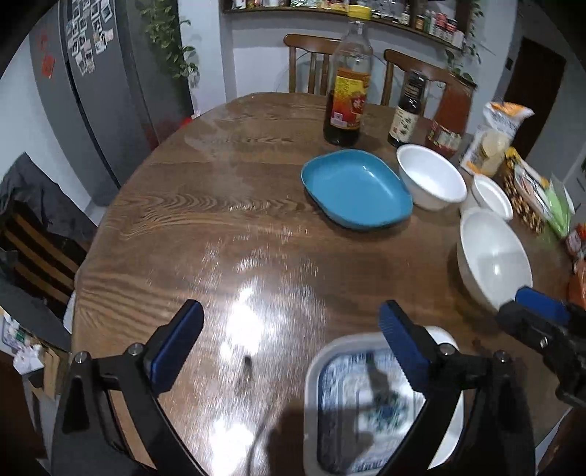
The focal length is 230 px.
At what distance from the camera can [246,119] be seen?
39.7 centimetres

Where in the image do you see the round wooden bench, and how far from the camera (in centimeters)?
(219, 205), 26.4 centimeters

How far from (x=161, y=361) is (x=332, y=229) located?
0.706 ft

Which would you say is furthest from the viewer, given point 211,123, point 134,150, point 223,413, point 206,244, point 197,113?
point 197,113

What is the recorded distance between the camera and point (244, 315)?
191mm

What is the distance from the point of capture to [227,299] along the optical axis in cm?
19.8

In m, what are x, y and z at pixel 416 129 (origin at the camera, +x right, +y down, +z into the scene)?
(0.289, -0.259, 0.427)

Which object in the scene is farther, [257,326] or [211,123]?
[211,123]

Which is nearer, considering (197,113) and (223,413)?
(223,413)

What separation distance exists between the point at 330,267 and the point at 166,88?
1.218 meters

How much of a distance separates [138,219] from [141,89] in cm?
90.1

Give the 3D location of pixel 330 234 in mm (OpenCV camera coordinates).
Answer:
(41, -5, 246)

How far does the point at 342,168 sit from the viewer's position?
0.979 ft

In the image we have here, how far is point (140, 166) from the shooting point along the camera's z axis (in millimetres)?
316

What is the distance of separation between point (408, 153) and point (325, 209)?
17.2 cm

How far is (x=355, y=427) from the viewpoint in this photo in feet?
0.439

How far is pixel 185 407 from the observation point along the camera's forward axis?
0.137 metres

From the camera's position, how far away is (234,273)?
0.704ft
